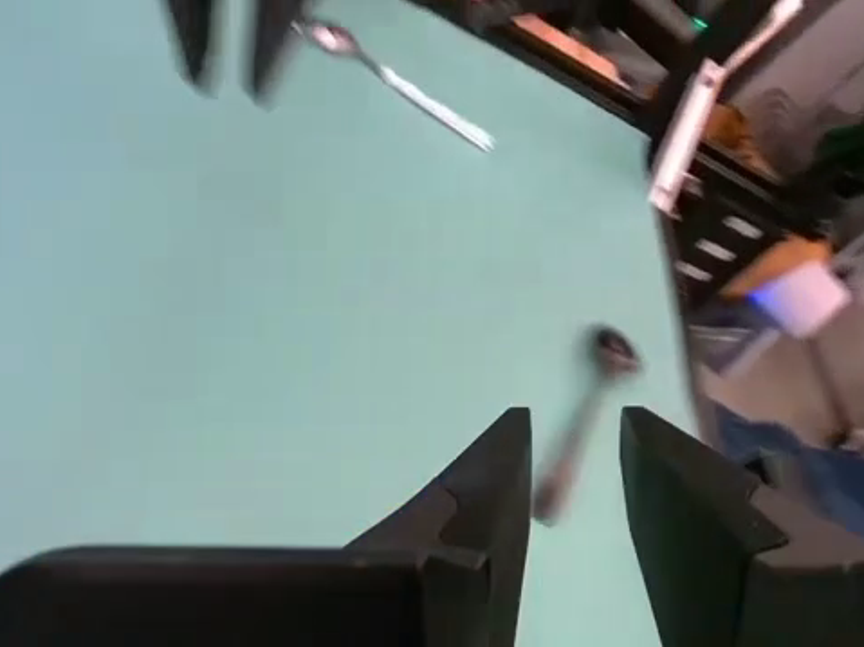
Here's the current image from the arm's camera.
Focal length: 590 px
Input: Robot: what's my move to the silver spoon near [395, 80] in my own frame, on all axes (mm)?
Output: left by 110, up by 84 and forward by 407
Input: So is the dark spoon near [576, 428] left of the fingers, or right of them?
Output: right
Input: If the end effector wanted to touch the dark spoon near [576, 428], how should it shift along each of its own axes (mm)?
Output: right by 23, down by 121 and forward by 214
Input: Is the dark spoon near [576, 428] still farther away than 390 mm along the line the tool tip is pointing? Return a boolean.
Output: false
